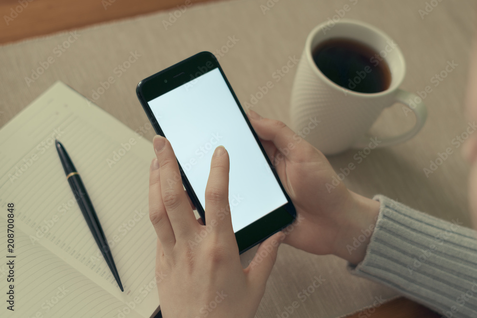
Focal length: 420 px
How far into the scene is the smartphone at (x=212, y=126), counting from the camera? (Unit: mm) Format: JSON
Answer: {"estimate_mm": 344}
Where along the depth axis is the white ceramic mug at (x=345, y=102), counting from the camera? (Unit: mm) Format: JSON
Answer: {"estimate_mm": 323}
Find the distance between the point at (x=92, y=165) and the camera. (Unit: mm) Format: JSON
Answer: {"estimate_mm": 343}
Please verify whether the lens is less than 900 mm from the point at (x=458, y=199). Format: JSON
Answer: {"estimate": true}
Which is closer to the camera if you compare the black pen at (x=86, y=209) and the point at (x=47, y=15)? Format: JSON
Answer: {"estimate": "black pen at (x=86, y=209)"}
